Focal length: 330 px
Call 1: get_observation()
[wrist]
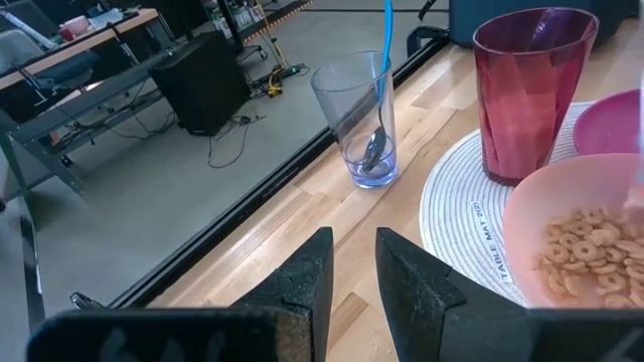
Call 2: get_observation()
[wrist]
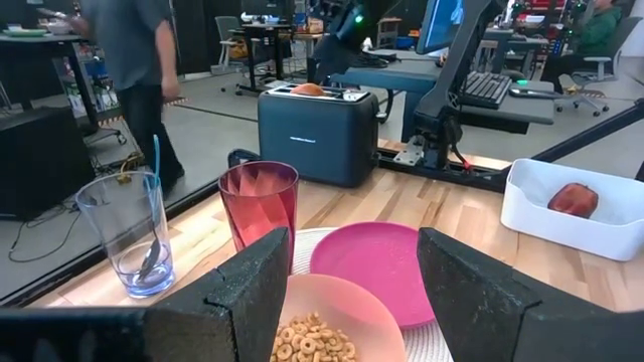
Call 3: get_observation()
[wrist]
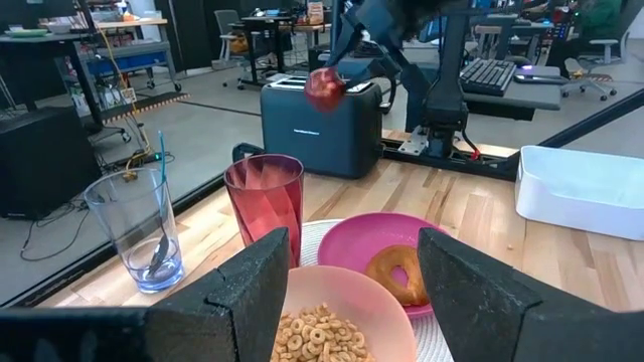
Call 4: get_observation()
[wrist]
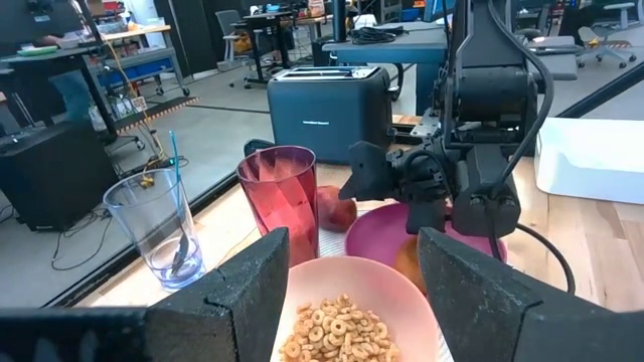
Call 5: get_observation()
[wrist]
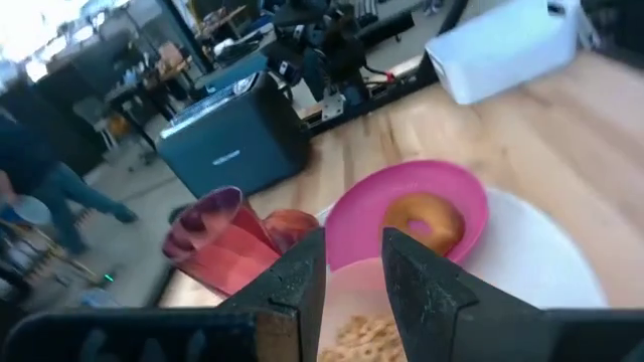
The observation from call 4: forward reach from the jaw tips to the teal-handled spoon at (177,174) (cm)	28.2
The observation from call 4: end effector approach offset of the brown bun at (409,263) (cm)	25.0
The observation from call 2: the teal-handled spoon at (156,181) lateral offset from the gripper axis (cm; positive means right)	-21.4
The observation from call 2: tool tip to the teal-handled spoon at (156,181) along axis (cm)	27.1
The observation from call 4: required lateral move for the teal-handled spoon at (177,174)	left
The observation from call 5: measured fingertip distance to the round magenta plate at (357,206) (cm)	33.8
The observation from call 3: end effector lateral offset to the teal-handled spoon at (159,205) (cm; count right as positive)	-20.9
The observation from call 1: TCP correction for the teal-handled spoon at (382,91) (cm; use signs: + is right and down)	(4.9, -3.1)
